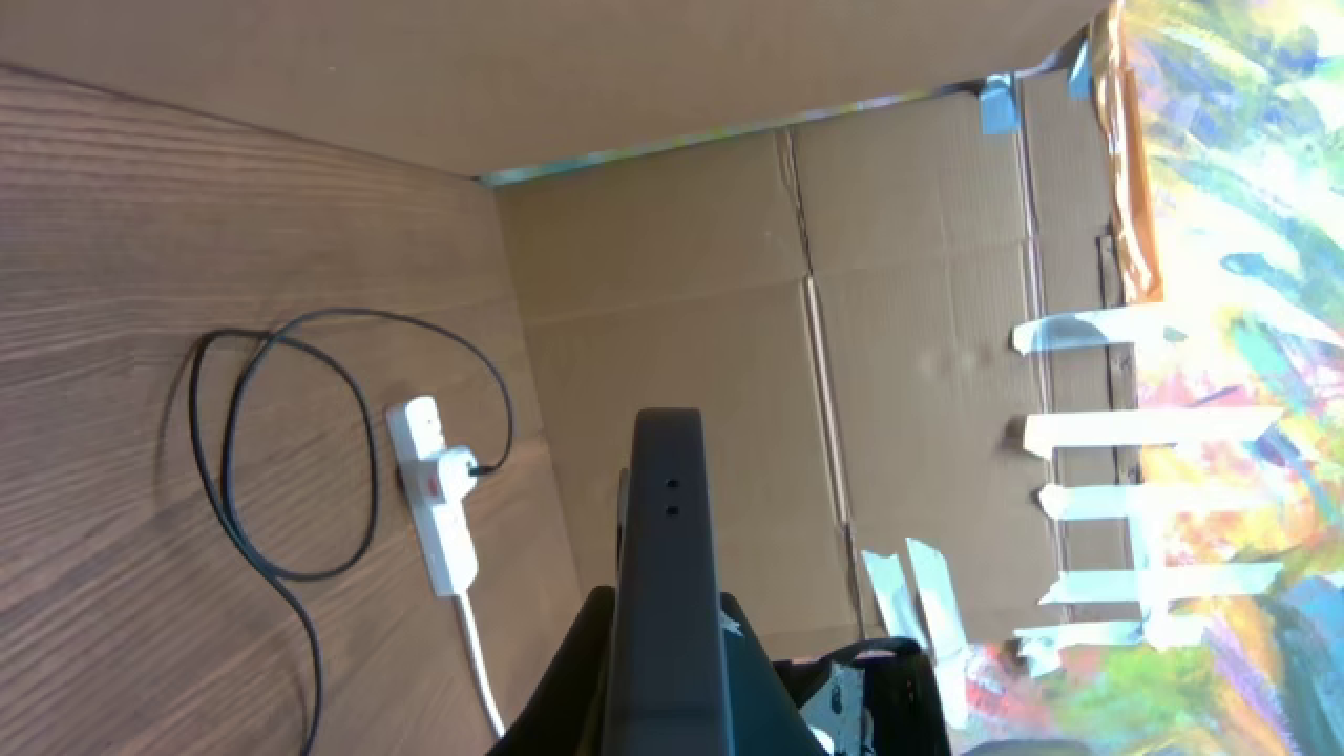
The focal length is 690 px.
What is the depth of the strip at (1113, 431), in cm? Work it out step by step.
Real size: about 33.4 cm
Endpoints: (1023, 436), (1270, 423)
Size in the image = sqrt((1270 - 1023)^2 + (436 - 423)^2) = 247 px
Depth = focal length * real size / size in the image = 690 * 33.4 / 247 = 93.3 cm
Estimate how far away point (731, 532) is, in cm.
106.3
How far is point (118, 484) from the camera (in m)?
0.40
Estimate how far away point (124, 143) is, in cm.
43.8
